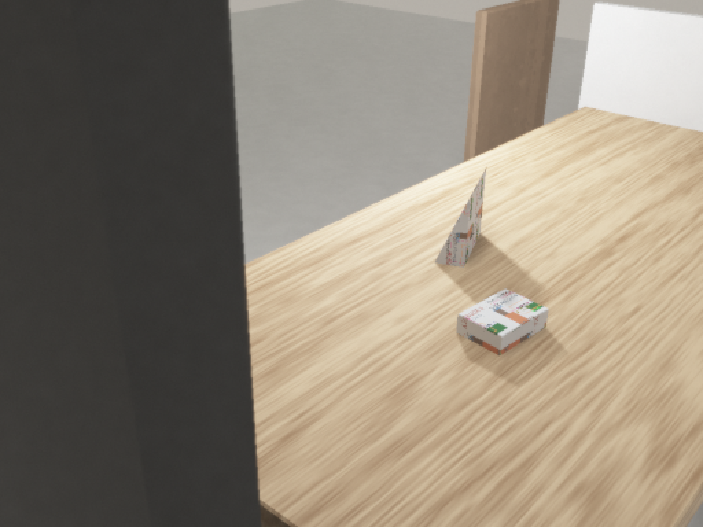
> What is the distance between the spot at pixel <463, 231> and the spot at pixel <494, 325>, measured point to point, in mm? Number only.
157
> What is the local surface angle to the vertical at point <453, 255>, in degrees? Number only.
0
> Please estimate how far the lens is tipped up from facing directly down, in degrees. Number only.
62
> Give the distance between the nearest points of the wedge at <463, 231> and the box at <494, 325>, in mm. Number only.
89
